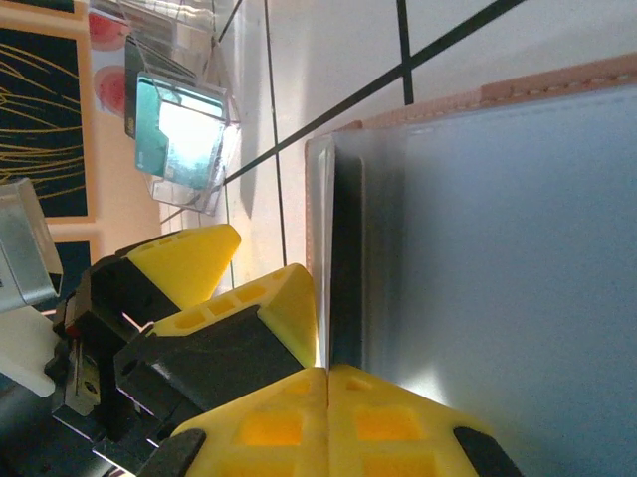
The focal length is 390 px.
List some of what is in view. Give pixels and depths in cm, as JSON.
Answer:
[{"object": "card holder", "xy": [498, 248], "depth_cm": 8.3}]

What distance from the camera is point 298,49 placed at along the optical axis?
17.3 cm

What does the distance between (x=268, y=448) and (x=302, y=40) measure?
0.533ft

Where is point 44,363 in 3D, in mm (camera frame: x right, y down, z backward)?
(-109, 48, -155)

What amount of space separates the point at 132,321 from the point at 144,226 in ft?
1.731

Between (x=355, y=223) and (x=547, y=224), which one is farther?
(x=355, y=223)

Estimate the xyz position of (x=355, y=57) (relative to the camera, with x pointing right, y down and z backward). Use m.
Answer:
(0.013, -0.064, -0.135)

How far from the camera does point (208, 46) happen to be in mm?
283

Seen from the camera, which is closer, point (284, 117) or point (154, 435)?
point (154, 435)

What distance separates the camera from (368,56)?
0.128m

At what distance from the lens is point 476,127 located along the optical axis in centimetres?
8.7

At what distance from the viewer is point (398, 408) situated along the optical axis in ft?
0.229

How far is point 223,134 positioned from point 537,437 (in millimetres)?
234

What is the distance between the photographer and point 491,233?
84 mm

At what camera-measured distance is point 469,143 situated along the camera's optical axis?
3.50 inches

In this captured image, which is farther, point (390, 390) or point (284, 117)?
point (284, 117)

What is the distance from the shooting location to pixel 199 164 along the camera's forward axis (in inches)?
11.13

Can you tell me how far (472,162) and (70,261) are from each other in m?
0.727
